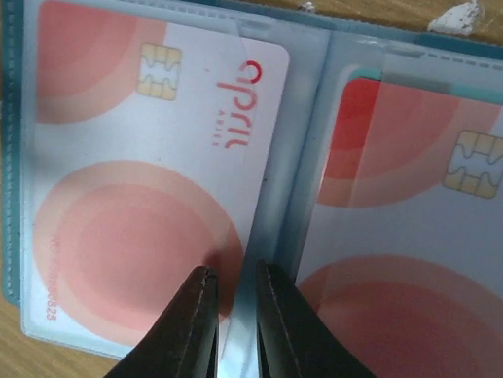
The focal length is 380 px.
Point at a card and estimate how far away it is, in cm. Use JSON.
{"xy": [149, 130], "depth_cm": 8.5}
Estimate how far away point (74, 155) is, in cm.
9.1
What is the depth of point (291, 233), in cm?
8.6
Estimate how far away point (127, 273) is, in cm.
9.6
